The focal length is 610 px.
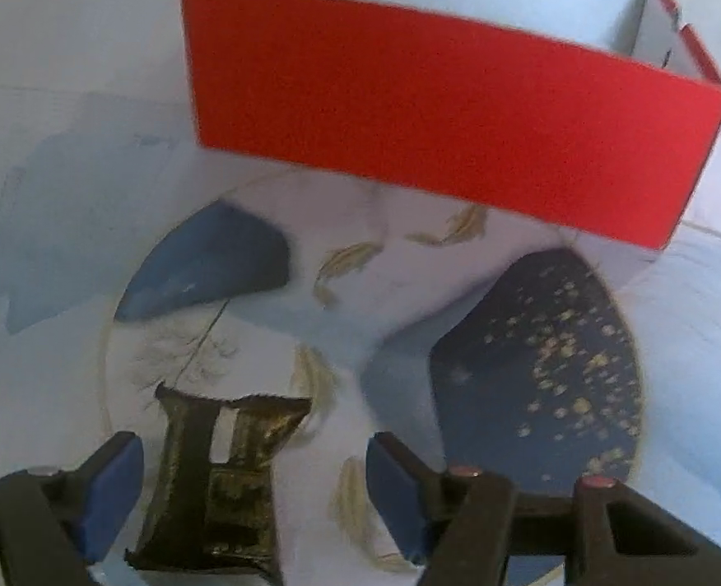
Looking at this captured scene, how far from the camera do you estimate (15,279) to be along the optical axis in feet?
0.90

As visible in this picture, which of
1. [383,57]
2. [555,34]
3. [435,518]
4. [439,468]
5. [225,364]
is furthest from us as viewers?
[555,34]

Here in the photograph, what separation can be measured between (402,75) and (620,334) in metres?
0.16

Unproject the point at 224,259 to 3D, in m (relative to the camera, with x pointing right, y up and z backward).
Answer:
(-0.066, 0.016, -0.295)

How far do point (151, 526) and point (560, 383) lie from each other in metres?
0.18

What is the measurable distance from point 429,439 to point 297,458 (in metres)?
0.05

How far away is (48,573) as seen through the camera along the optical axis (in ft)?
0.19

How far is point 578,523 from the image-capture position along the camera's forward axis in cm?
8.1

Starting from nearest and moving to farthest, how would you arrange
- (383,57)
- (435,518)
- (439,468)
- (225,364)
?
(435,518), (439,468), (225,364), (383,57)

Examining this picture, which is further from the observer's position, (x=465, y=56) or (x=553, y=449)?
(x=465, y=56)

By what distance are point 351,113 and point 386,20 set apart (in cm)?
6.0

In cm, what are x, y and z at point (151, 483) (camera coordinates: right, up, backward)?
(-7.6, -7.2, -21.2)

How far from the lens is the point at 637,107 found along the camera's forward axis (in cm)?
26.2

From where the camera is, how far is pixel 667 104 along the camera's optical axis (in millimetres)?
256

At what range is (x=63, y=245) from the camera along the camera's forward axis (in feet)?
0.96

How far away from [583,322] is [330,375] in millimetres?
128

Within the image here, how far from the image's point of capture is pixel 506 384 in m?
0.26

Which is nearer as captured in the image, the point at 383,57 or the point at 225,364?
the point at 225,364

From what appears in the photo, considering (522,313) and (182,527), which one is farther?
(522,313)

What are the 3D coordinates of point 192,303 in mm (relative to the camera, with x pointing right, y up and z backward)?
(-77, -5, -274)

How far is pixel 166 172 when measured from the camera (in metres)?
0.34

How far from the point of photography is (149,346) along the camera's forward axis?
0.26 m

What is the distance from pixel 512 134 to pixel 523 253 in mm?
61
